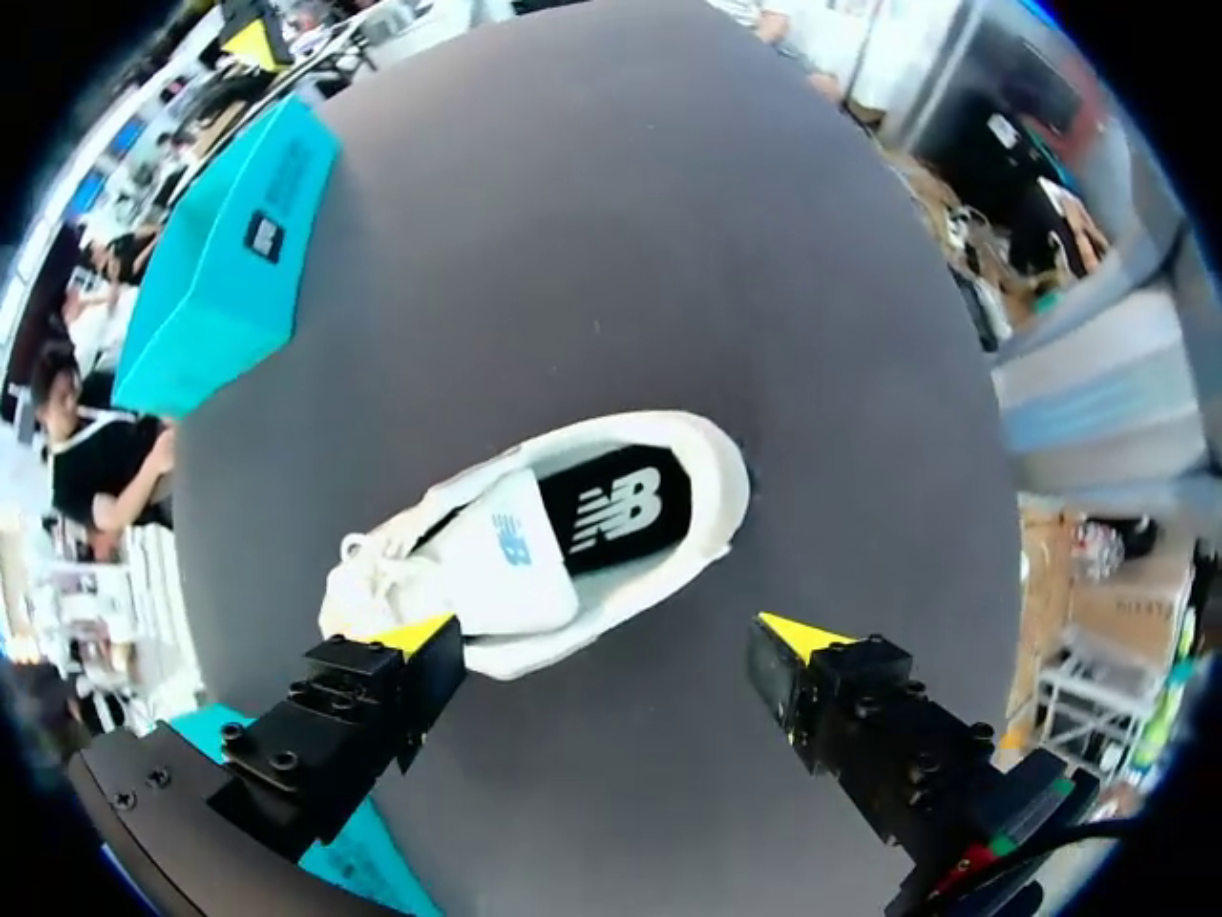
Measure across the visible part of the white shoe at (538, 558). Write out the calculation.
Real size: about 8.9 cm
Edge pixels: (490, 461), (583, 647)
Size in pixels = sqrt((583 - 490)^2 + (647 - 461)^2) = 208 px
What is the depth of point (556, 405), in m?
0.266
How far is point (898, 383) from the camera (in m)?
0.242
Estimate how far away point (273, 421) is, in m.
0.295
